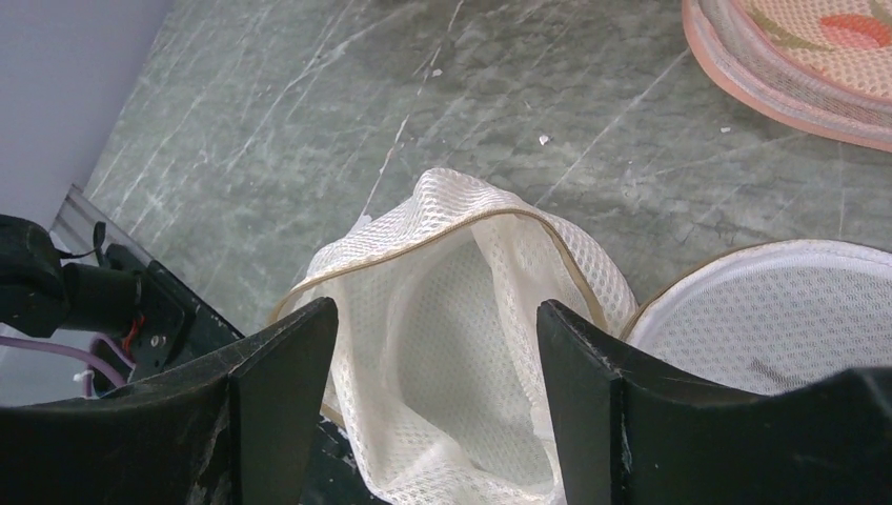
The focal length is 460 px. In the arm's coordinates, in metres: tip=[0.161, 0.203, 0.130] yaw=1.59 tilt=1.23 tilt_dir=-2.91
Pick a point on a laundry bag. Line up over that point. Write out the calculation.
Laundry bag: at (438, 279)
Where the gripper would land: (510, 328)
Gap right in the picture ≈ -0.077 m
Gap up in the picture ≈ 0.043 m
Picture right, in the arm's axes = (cos(yaw), sin(yaw)) = (cos(1.59), sin(1.59)) = (-0.019, 1.000)
Picture up, in the arm's axes = (-sin(yaw), cos(yaw)) = (-1.000, -0.019)
Move = gap right × picture right + gap up × picture up = -0.077 × (-0.019, 1.000) + 0.043 × (-1.000, -0.019) = (-0.042, -0.078) m
New position = tip + move = (0.161, 0.203) + (-0.042, -0.078) = (0.119, 0.125) m
Distance to move = √((-0.042)² + (-0.078)²) = 0.089 m
Lined up before moving (within 0.02 m)? 0.089 ≥ 0.02, so no
